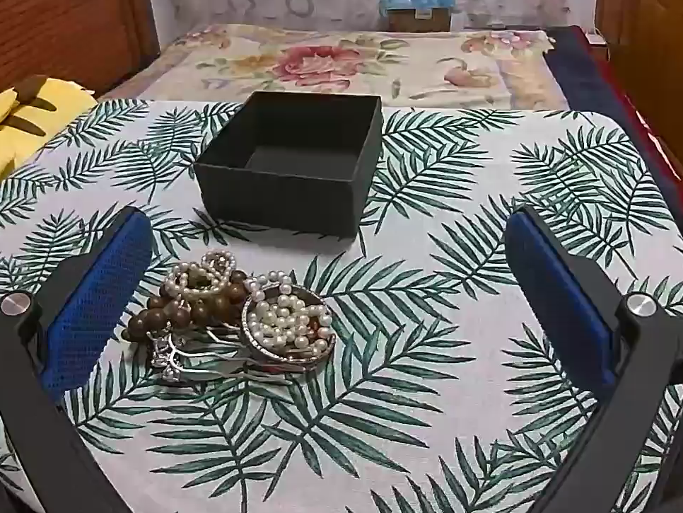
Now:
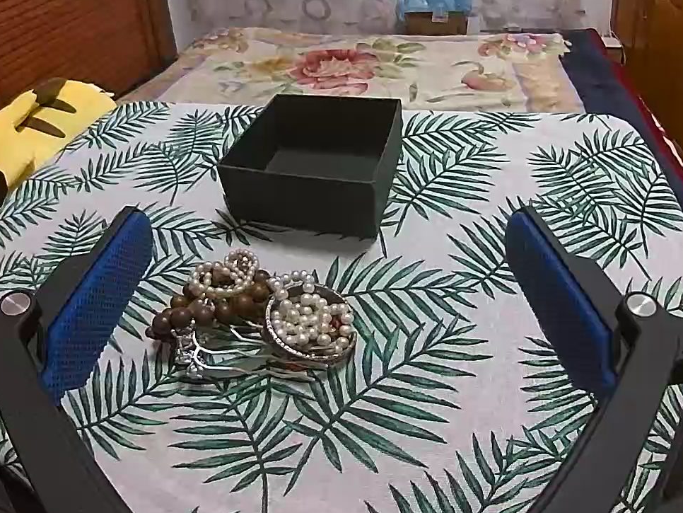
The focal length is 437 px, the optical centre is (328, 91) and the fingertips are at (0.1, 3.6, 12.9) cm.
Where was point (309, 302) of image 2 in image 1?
[286, 303]
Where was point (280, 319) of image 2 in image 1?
[257, 321]
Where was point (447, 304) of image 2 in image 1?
[428, 305]
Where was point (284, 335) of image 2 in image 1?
[261, 338]
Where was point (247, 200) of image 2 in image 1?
[224, 199]
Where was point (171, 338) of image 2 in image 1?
[147, 340]
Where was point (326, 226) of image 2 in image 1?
[304, 225]
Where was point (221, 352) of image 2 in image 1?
[198, 354]
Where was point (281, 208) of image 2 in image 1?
[259, 207]
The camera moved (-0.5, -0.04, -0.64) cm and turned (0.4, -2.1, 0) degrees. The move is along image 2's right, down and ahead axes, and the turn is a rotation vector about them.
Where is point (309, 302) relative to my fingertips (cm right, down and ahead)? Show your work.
In image 1: (286, 303)
Lens distortion: too large to triangulate
Depth ≈ 25.2 cm
Right of the camera ≈ -1.2 cm
Down from the camera ≈ 13.3 cm
Offset = (right, down, depth) - fingertips = (-1.2, 13.3, 25.2) - (0.1, 3.6, 12.9) = (-1.3, 9.7, 12.3) cm
Would the fingertips close on that exact spot? no
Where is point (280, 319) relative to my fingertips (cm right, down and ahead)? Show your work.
In image 1: (257, 321)
Lens distortion: too large to triangulate
Depth ≈ 23.8 cm
Right of the camera ≈ -2.9 cm
Down from the camera ≈ 13.8 cm
Offset = (right, down, depth) - fingertips = (-2.9, 13.8, 23.8) - (0.1, 3.6, 12.9) = (-3.0, 10.2, 10.9) cm
Would the fingertips close on that exact spot? no
